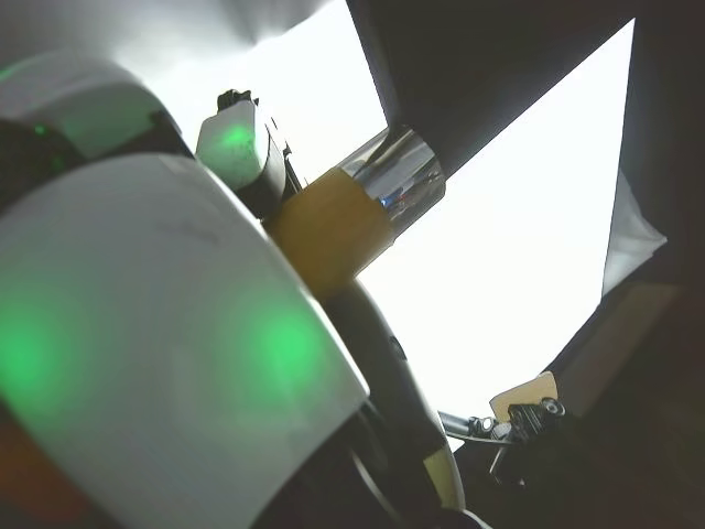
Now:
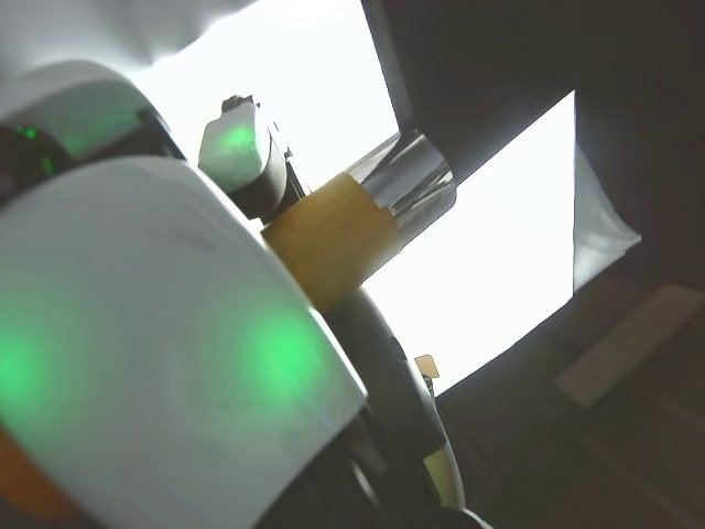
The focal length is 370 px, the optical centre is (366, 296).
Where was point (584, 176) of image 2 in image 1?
[620, 181]
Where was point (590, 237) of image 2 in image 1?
[621, 241]
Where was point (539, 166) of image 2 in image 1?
[591, 171]
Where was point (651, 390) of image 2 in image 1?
[636, 390]
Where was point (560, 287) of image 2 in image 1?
[594, 293]
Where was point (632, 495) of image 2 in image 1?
[637, 497]
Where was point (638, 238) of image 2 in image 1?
[664, 239]
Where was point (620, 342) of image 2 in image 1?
[600, 346]
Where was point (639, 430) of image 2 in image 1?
[631, 430]
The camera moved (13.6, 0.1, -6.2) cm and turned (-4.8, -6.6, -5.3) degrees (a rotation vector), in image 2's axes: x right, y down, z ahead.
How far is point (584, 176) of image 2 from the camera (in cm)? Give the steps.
In image 1: (620, 181)
Lens distortion: too large to triangulate
Depth ≈ 55.4 cm
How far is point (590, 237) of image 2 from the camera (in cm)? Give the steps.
In image 1: (621, 241)
Lens distortion: too large to triangulate
Depth ≈ 62.0 cm
